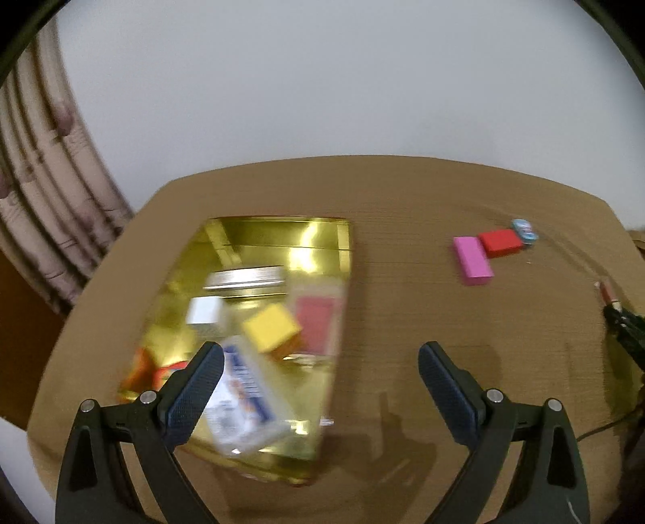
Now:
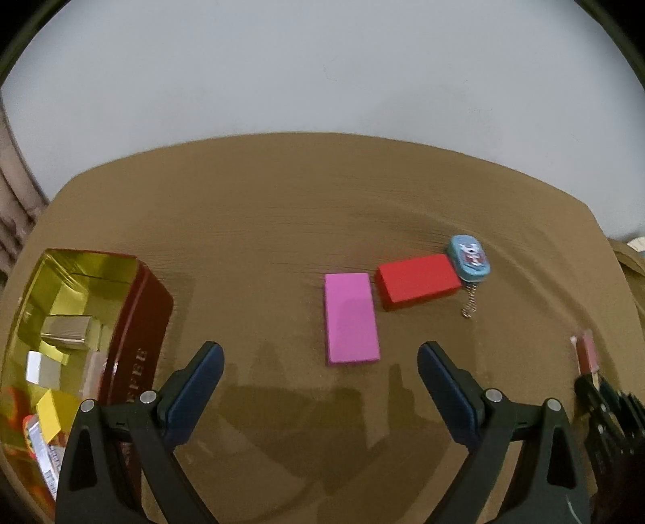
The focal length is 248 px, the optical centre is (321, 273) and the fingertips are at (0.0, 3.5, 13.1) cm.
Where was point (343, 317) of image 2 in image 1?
[468, 256]
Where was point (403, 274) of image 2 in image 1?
[493, 238]
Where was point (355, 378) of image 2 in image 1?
[480, 289]
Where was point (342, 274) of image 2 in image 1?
[461, 236]
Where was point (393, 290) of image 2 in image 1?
[491, 245]
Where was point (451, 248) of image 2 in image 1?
[513, 225]
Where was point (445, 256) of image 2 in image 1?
[511, 229]
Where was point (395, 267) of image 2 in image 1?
[488, 233]
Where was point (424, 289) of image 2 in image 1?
[506, 246]
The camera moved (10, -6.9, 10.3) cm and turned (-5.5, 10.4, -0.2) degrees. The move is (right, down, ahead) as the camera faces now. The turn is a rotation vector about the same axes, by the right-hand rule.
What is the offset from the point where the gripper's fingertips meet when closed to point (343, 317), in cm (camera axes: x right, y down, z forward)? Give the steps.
Match in image 1: (468, 256)
Lens distortion: noticeable, but triangulation still works here
Without the rotation = (468, 256) rotated by (5.5, -10.4, 0.2) degrees = (414, 235)
Disparity in y = 235 − 317 = -82 px
Pixels from centre = 235 − 273 = -38 px
Depth = (focal length × move down − pixels from centre × move ahead) ÷ disparity = (248 × (-6.9) − (-38) × 10.3) ÷ (-82) = (-1711.2 − (-391.4)) ÷ (-82) = -1319.8 ÷ (-82) = 16.1 cm
Right of the camera = (x − centre x) × depth ÷ focal length = (343 − 321) × 16.1 ÷ 248 = 1.4 cm
Down from the camera = (y − centre y) × depth ÷ focal length = (317 − 273) × 16.1 ÷ 248 = 2.9 cm
Offset = (right, down, depth) − fingertips = (1.4, 2.9, 16.1) − (0.0, 3.5, 13.1) = (1.4, -0.6, 3.0) cm
If I closed now, would that point be between the fingertips? no
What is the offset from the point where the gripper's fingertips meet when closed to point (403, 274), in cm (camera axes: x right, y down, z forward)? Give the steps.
Match in image 1: (493, 238)
Lens distortion: too large to triangulate
Estimated depth ≈ 16.9 cm
Right of the camera ≈ 5.8 cm
Down from the camera ≈ 0.1 cm
Offset = (right, down, depth) − fingertips = (5.8, 0.1, 16.9) − (0.0, 3.5, 13.1) = (5.8, -3.4, 3.8) cm
If I closed now, would that point be between the fingertips? no
